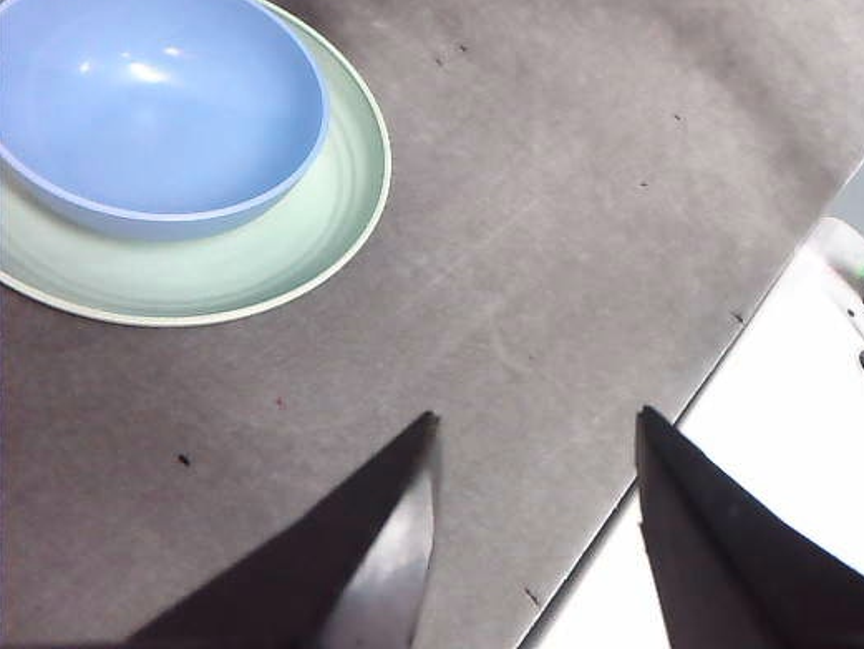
which way vertically in the image should the gripper go to back away from the bowl at (150, 93), down or up?
(a) down
(b) up
-> a
From the camera's view, does the gripper sit left or right of the bowl at (150, 93)?
(a) left
(b) right
-> b
